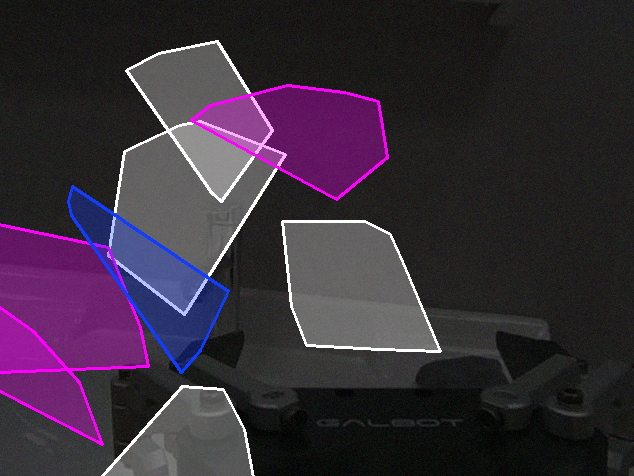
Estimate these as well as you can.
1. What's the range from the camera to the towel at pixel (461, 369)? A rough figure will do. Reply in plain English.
From the lens, the towel at pixel (461, 369) is about 23 in away.
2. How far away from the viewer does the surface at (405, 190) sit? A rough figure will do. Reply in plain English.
The surface at (405, 190) lies at roughly 27 in from the camera.
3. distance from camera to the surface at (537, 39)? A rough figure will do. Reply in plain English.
The photo places the surface at (537, 39) at a depth of 25 in.
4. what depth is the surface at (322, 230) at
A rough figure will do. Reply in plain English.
The surface at (322, 230) appears at a camera distance of 28 in.
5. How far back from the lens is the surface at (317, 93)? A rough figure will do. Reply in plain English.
The range from the camera to the surface at (317, 93) is 27 in.
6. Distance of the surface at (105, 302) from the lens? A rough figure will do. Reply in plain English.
The surface at (105, 302) lies at roughly 28 in from the camera.
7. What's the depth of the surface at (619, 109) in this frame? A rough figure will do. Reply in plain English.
Judging by eye, the surface at (619, 109) is 25 in from the camera.
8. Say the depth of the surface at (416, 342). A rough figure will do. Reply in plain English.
Along the camera's viewing axis, the surface at (416, 342) is 26 in out.
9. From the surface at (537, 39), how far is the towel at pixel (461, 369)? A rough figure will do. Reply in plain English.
Between the surface at (537, 39) and the towel at pixel (461, 369), the distance is 16 in.
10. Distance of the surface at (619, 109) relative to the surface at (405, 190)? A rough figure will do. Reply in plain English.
The surface at (405, 190) and the surface at (619, 109) are 11 in apart.
